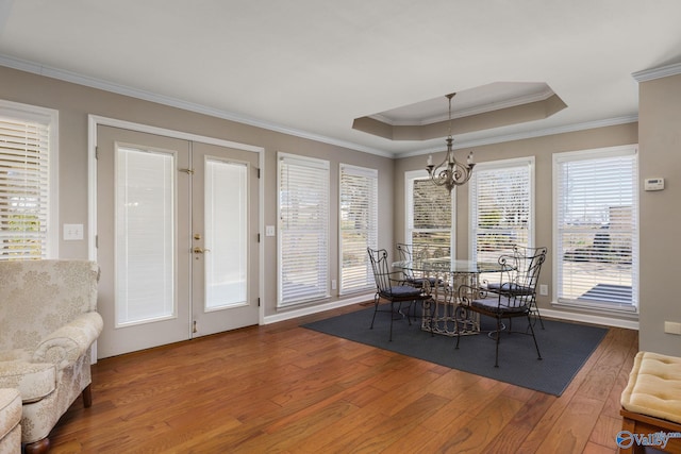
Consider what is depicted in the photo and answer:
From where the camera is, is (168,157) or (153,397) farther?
(168,157)

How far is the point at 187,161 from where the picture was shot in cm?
379

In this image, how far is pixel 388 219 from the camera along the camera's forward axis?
6.32m

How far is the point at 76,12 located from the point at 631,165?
17.6ft

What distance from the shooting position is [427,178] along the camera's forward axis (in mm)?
6027

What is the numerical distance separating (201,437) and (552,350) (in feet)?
10.3

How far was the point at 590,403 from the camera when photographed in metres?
2.46

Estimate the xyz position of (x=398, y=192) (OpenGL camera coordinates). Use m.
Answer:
(1.01, 0.59, -6.36)

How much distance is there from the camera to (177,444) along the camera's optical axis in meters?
2.02

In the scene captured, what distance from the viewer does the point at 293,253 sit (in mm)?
4812

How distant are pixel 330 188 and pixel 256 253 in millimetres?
1508

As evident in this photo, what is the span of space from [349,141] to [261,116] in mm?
1619

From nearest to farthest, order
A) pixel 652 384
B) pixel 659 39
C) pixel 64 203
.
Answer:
pixel 652 384, pixel 659 39, pixel 64 203

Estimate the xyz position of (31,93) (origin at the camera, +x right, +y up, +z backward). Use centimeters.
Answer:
(-245, 106, -291)

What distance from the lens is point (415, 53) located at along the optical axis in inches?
108

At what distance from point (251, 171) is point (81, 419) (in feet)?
9.28

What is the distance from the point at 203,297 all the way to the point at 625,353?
4145 mm

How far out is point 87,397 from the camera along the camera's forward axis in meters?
2.41

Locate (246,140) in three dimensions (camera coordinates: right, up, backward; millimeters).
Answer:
(-1106, 1012, -4312)

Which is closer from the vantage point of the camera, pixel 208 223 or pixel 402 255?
pixel 208 223

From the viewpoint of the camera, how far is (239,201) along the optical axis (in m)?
4.24

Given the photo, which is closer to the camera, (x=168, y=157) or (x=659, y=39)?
(x=659, y=39)

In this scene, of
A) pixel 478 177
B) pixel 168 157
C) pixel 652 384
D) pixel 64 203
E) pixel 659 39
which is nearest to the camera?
pixel 652 384
